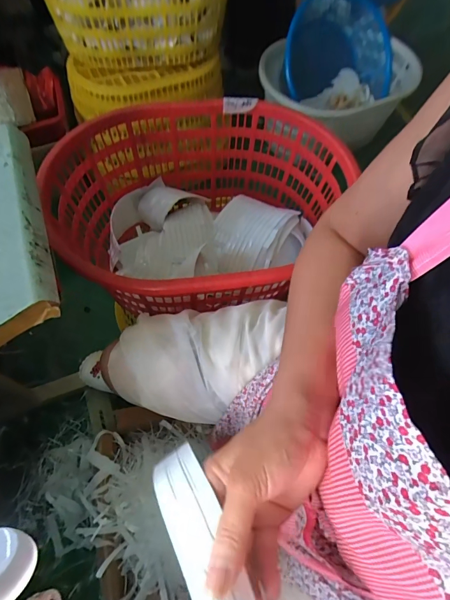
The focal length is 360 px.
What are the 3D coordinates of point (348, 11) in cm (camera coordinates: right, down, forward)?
(58.1, -136.1, 167.9)

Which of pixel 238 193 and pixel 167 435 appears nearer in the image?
pixel 167 435

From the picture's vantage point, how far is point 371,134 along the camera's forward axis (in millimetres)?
1546

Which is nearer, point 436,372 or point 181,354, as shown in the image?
point 436,372

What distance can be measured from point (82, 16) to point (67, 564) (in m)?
1.473

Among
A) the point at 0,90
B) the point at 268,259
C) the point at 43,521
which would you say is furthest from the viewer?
the point at 0,90

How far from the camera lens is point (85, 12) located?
3.294 feet

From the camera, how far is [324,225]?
37.6 centimetres

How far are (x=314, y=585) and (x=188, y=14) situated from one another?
1315mm

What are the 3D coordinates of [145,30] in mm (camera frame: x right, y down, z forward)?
(-231, -784, 1038)

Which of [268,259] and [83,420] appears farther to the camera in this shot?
[83,420]

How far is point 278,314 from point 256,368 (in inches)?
3.98

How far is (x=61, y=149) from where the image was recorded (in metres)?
0.725

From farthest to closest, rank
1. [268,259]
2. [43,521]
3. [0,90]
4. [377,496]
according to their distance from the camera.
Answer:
[0,90], [43,521], [268,259], [377,496]

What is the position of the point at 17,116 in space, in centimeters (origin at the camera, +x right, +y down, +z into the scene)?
(-73.9, -65.3, 127.0)

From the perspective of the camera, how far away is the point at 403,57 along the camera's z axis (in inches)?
64.35

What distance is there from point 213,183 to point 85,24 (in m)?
0.611

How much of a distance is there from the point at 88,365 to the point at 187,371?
565mm

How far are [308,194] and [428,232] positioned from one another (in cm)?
73.9

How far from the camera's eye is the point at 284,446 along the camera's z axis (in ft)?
0.824

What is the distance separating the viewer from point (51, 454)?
0.984 meters

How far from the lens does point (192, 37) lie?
1.109 metres

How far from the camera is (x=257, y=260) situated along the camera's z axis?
84.6 centimetres
